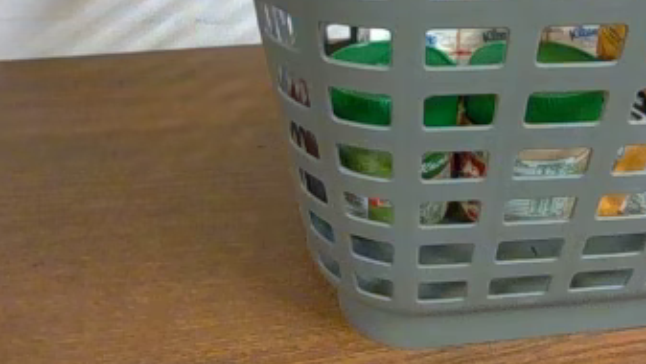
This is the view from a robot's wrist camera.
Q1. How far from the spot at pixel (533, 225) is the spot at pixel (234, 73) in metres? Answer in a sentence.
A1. The straight-line distance between the spot at pixel (234, 73) and the spot at pixel (533, 225) is 0.378 m.

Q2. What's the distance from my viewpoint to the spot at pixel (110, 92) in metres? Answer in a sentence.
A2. Relative to the camera, the spot at pixel (110, 92) sits at a depth of 0.543 m.

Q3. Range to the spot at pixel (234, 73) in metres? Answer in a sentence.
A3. The z-distance from the camera to the spot at pixel (234, 73) is 0.562 m.

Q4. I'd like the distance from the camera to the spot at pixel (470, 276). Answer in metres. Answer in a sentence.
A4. The distance from the camera to the spot at pixel (470, 276) is 0.259 m.

